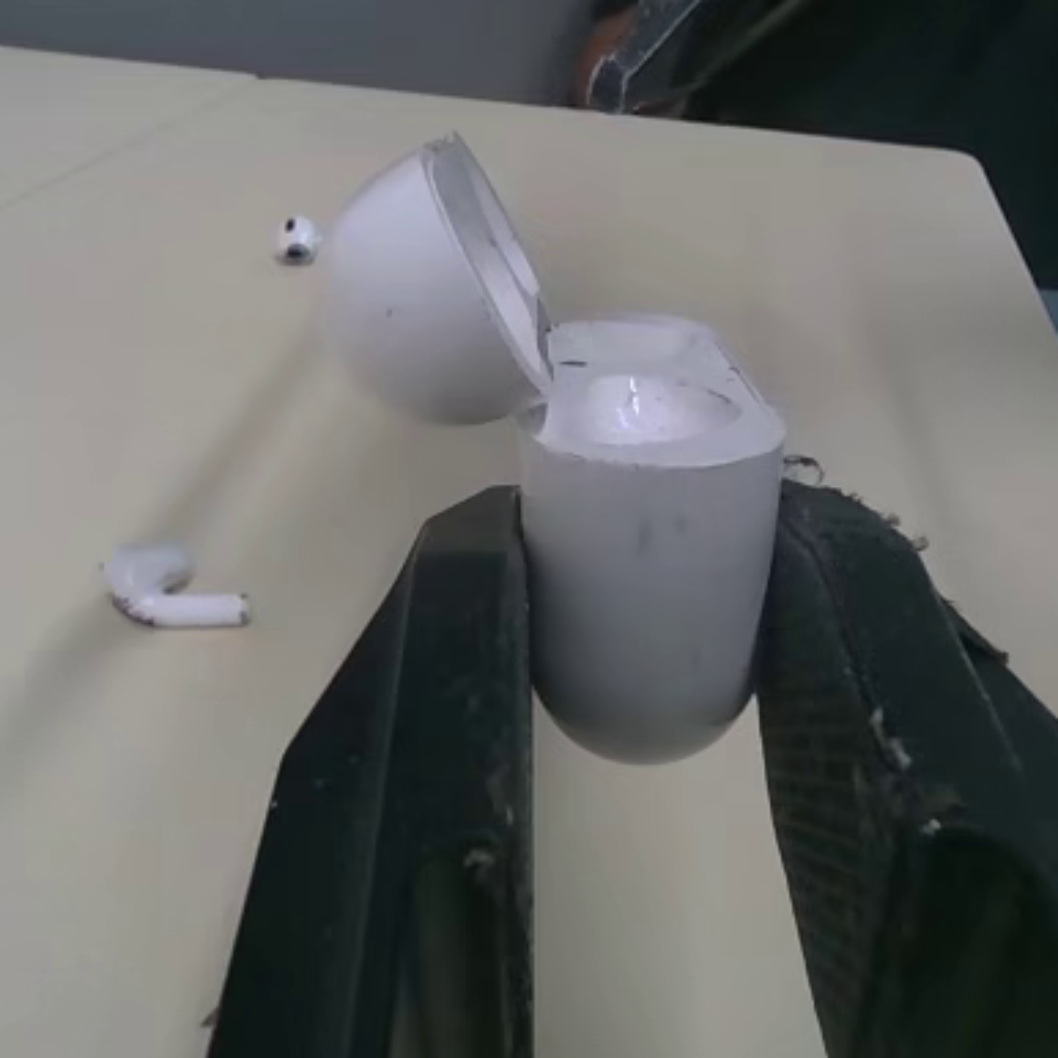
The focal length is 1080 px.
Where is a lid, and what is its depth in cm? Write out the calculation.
Pixel: (437, 327)
Edges: (375, 180), (484, 419)
Span in the image = √((484 - 375)² + (419 - 180)²) = 263 px
Physical span ≈ 2.0 cm
Depth = focal length · physical span / span in the image = 1080 · 2.0 / 263 = 8.2 cm
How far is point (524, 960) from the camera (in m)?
0.063
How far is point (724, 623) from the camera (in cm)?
8.0
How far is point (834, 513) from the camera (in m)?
0.085
